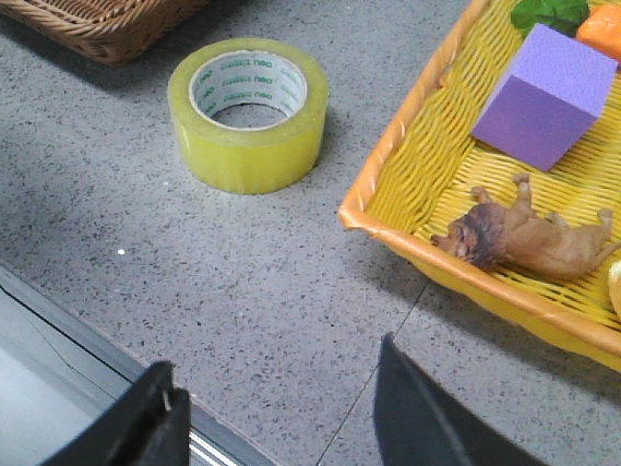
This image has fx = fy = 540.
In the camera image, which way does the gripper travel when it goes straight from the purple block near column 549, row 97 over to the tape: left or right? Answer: left
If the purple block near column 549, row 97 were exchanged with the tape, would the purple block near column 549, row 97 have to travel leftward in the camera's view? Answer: yes
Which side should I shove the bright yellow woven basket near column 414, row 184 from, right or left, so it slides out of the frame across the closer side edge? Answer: left
